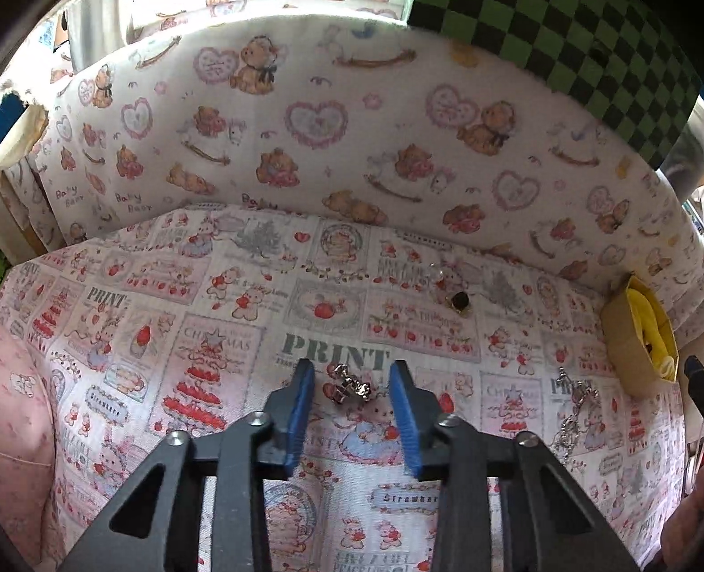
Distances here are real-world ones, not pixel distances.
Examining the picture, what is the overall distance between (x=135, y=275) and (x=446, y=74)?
0.228 metres

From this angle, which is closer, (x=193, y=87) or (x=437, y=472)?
(x=437, y=472)

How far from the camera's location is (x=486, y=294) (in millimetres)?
175

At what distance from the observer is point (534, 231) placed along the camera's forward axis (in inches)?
6.78

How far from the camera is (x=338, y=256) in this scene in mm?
172

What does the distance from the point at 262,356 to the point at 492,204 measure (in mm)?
169

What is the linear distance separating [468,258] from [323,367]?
132 mm

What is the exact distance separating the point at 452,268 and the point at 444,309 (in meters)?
0.036

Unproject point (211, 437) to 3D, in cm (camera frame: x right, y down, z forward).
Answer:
(-4.3, 4.6, 6.7)

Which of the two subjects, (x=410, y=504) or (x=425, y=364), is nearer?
(x=410, y=504)

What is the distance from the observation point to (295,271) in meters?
0.162

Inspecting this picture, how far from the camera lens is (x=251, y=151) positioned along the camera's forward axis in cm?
15.2

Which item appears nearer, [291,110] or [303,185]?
[291,110]

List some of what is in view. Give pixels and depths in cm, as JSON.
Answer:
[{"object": "cloth", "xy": [337, 355], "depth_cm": 13.4}]

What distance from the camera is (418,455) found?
64 millimetres

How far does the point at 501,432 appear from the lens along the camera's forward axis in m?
0.121

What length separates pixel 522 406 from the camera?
131 mm

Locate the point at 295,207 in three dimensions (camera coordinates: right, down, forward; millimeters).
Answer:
(-40, -56, 188)
